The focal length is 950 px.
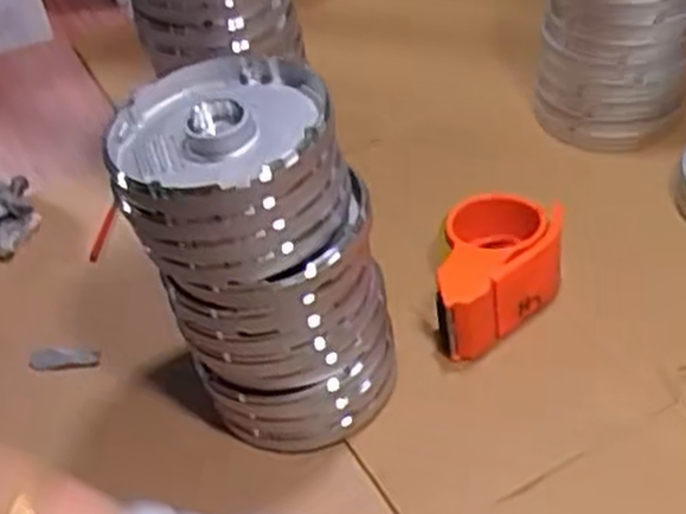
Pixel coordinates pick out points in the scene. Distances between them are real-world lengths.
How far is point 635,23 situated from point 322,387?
0.394 meters

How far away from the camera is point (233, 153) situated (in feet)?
1.821

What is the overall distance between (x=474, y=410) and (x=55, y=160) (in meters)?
0.501

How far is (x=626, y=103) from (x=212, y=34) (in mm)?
359

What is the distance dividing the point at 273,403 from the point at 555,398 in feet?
0.649

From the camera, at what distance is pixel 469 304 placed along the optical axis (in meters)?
0.661

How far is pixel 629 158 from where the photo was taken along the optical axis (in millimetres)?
829

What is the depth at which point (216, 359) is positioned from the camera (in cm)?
61.7

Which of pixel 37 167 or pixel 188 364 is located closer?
pixel 188 364

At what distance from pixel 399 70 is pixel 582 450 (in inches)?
21.51

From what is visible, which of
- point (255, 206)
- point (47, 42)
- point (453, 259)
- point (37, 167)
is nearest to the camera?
point (255, 206)

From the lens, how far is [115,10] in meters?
1.100

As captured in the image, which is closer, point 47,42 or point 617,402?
point 617,402

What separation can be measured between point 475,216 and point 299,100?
0.231 metres

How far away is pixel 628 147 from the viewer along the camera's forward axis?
853 millimetres

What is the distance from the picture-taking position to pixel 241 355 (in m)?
0.605

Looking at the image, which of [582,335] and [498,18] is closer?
[582,335]

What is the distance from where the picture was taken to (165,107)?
1.979 feet

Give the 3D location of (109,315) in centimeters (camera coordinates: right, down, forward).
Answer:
(-20.0, 5.0, 81.6)

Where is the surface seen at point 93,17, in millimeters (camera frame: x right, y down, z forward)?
(-291, -280, 1111)

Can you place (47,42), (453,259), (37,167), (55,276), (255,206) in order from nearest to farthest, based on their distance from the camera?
1. (255,206)
2. (453,259)
3. (55,276)
4. (37,167)
5. (47,42)

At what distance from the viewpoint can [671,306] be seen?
693 mm

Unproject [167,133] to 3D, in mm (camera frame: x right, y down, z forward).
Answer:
(-110, -77, 595)
